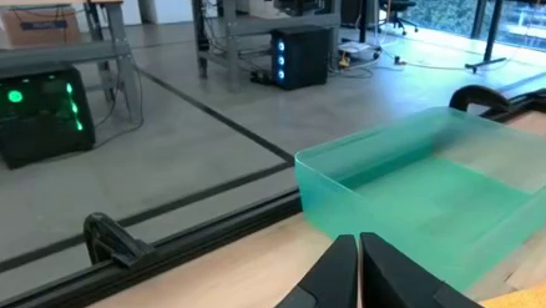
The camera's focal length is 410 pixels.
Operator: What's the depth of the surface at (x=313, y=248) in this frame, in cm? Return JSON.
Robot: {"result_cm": 35.7}
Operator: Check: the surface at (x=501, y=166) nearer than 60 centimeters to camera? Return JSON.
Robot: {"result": true}
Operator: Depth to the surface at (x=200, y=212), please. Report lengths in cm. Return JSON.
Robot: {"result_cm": 180.1}
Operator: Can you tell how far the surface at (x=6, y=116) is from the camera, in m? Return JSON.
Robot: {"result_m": 2.222}
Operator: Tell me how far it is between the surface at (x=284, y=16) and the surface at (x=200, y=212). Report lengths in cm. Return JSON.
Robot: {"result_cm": 209.7}
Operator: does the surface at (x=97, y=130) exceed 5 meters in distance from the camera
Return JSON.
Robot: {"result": false}
